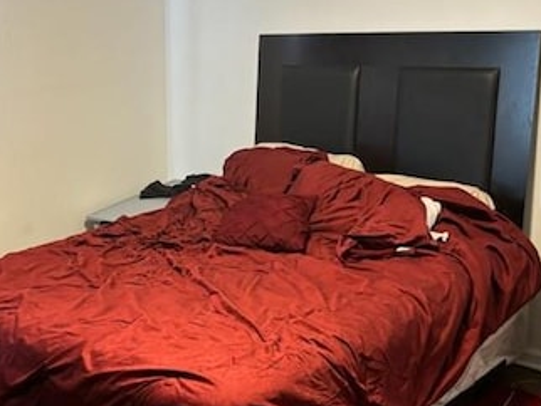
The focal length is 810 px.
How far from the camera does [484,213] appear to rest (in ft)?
10.6

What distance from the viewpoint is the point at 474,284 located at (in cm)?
288

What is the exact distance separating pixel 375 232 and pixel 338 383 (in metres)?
0.99

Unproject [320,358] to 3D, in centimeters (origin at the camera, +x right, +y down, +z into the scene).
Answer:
(13, 41, 216)

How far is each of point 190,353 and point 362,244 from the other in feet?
3.62

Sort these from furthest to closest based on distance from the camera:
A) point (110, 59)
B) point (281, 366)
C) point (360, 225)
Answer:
point (110, 59), point (360, 225), point (281, 366)

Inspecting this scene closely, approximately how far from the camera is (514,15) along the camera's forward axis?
338 centimetres

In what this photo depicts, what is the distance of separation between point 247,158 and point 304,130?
16.8 inches

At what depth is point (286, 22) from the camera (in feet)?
13.3

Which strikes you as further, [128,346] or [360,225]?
[360,225]

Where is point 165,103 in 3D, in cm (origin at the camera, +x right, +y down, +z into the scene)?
(-60, -57, 464)

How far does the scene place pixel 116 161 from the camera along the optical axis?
4.42m

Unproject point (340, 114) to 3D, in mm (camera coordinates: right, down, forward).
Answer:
(319, -410, 3843)

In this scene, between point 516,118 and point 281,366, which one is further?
point 516,118

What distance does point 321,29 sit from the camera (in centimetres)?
393

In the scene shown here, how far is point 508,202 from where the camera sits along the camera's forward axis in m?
3.45

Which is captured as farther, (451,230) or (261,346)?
(451,230)

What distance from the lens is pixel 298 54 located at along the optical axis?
3995 millimetres

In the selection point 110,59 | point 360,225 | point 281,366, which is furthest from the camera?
point 110,59

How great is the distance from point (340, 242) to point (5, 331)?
1306 mm

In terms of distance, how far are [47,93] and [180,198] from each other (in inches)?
38.0

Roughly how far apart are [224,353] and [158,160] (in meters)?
2.66

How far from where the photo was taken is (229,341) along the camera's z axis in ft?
7.29
